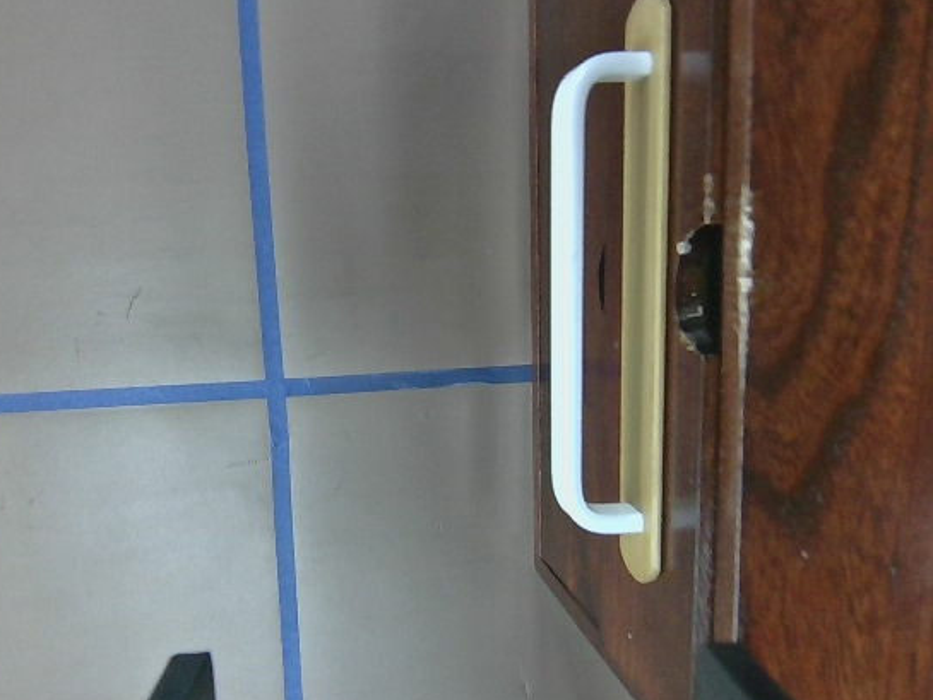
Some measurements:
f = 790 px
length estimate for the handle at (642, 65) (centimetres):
17
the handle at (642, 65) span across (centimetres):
4
